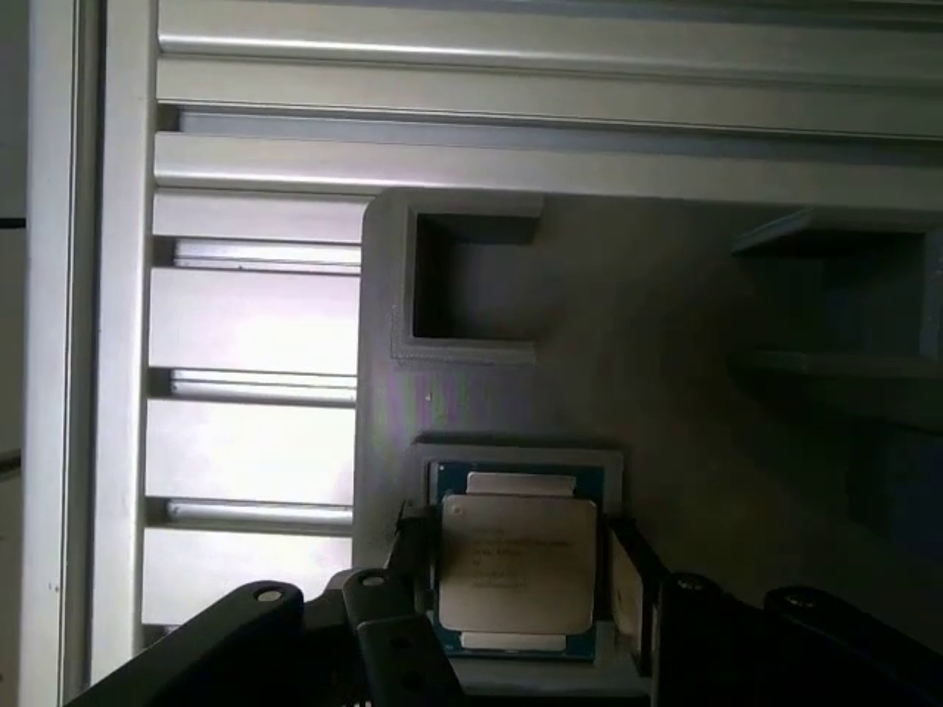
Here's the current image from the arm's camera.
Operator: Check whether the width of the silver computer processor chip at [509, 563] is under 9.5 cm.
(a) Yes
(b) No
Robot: a
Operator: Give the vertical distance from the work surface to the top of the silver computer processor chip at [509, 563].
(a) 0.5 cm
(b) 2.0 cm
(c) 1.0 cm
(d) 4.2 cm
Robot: b
